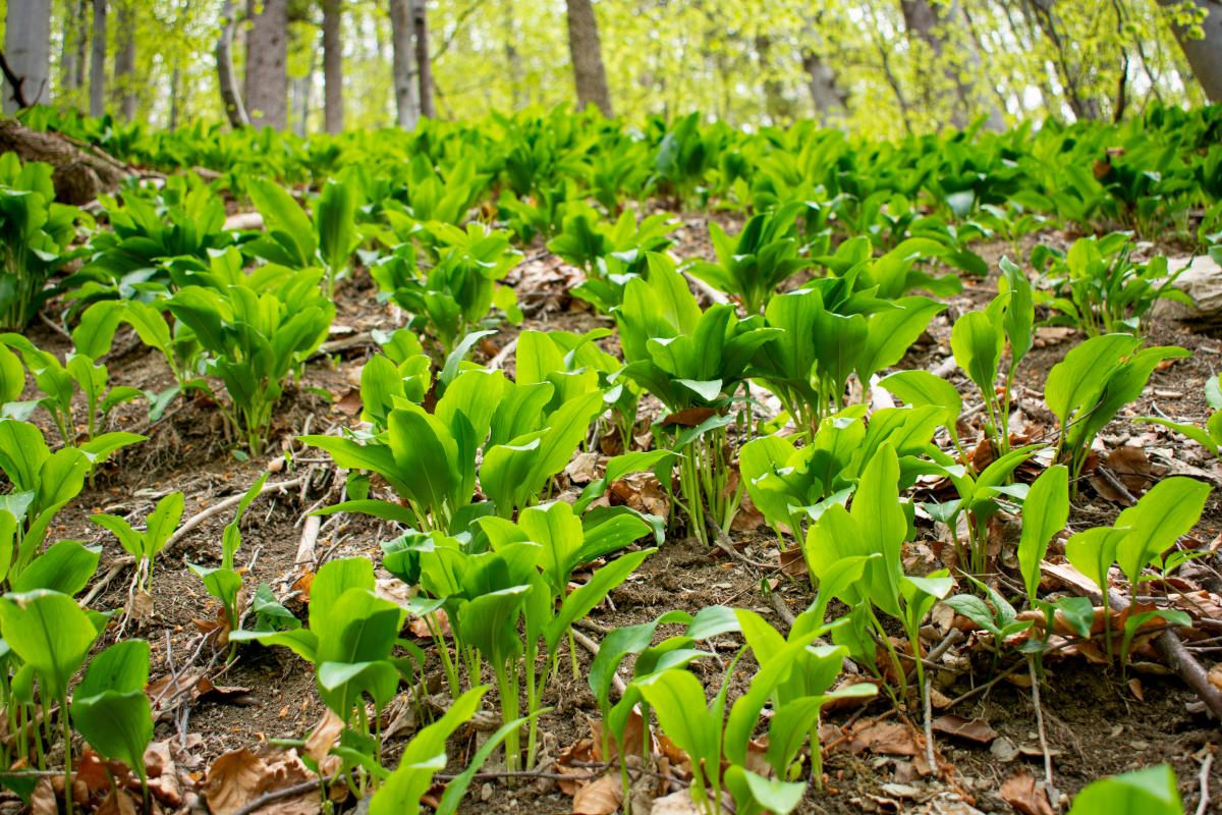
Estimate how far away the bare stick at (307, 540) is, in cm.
234.4
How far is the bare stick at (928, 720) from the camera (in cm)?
147.8
